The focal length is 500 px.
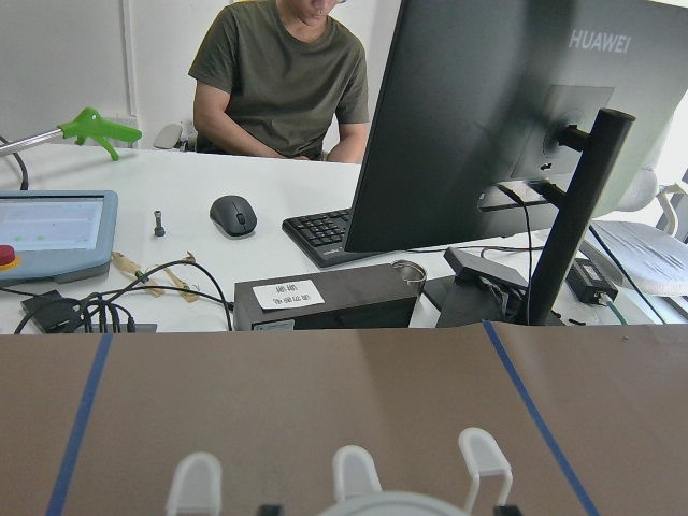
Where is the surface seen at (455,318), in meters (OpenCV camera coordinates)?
(0.151, 0.086, 0.682)

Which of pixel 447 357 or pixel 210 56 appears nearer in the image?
pixel 447 357

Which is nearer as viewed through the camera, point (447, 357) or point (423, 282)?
point (447, 357)

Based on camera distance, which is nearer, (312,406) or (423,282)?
(312,406)

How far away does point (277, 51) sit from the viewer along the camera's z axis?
136.1 centimetres

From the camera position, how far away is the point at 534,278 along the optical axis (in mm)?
668

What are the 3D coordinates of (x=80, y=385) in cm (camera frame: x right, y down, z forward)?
(-22.4, 10.9, 42.0)

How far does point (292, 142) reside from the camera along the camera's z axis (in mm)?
1435

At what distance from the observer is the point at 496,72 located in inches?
20.51

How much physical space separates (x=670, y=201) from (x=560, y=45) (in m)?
1.749

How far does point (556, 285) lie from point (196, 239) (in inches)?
21.64

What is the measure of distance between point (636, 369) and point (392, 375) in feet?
0.934

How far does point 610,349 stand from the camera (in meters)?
0.572

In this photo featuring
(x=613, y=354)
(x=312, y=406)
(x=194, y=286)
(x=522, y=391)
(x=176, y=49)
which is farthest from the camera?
(x=176, y=49)

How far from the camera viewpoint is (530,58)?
52.8 centimetres

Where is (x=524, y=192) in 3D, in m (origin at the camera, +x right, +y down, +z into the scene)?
(0.238, -0.085, 0.663)

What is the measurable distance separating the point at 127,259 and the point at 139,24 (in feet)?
5.511

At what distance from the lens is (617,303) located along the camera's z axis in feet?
2.820

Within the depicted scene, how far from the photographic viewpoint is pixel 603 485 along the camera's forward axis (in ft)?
1.368

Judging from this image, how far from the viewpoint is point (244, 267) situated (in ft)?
2.536

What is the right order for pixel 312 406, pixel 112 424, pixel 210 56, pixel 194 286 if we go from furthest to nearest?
pixel 210 56 → pixel 194 286 → pixel 312 406 → pixel 112 424

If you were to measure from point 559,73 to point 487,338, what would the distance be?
0.308m

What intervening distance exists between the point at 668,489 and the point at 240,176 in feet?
2.833
